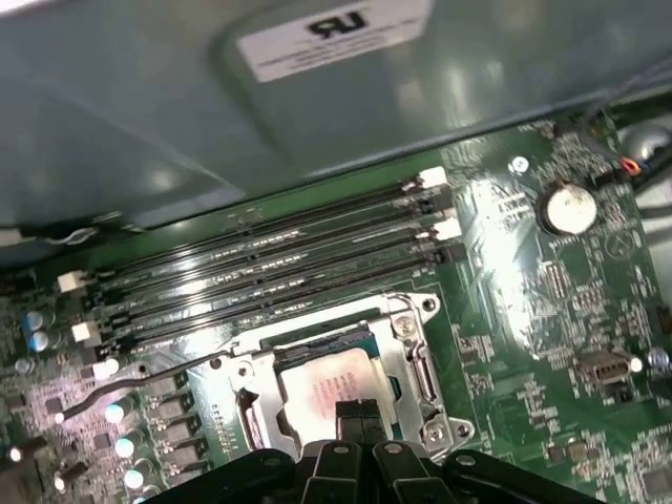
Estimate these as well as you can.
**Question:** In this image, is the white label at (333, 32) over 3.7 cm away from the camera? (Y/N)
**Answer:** Y

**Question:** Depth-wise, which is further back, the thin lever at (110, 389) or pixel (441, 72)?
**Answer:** The thin lever at (110, 389)

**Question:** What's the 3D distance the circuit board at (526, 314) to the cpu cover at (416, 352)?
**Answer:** 5.0 cm

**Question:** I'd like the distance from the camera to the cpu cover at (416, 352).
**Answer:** 17.2 cm

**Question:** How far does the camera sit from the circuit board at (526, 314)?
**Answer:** 17.6 cm

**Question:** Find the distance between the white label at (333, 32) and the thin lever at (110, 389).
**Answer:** 17.7 cm

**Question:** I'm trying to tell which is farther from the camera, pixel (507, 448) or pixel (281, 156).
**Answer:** Pixel (507, 448)

